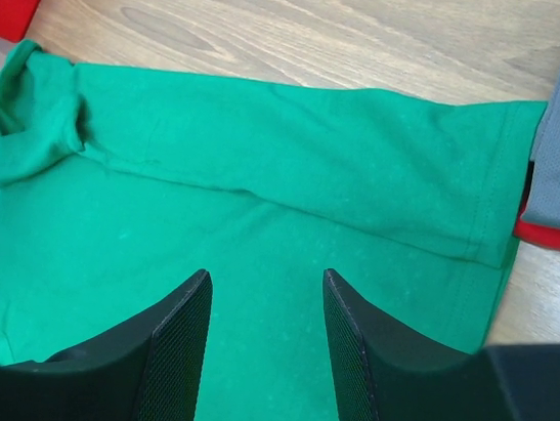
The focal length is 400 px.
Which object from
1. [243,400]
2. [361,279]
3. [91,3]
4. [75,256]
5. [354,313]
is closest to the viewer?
[354,313]

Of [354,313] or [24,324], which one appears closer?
[354,313]

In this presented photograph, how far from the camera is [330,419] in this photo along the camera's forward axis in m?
0.251

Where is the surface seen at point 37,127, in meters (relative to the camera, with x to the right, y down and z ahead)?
(-0.277, -0.095, 0.459)

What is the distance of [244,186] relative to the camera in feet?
1.009

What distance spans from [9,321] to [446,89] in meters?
0.499

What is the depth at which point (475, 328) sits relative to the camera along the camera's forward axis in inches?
8.61

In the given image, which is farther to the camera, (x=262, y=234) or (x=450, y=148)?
(x=262, y=234)

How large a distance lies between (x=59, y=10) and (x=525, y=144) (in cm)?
54.0

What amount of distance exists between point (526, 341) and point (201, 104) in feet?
0.951

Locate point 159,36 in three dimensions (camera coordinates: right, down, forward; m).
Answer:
(-0.119, -0.171, 0.400)

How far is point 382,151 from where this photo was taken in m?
0.250

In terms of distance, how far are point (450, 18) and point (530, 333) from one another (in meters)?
0.196

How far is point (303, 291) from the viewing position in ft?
0.906

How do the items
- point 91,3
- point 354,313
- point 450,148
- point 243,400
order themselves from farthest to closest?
1. point 91,3
2. point 243,400
3. point 450,148
4. point 354,313

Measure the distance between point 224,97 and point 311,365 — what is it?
0.218 m

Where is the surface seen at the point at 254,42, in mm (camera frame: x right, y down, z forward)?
(-21, -139, 338)

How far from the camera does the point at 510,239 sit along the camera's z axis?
216 millimetres

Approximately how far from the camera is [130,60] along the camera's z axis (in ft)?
1.364

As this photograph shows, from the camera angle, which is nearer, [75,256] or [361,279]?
[361,279]

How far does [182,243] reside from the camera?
1.106ft

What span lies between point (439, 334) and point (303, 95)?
18.4 cm

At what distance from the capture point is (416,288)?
0.240m
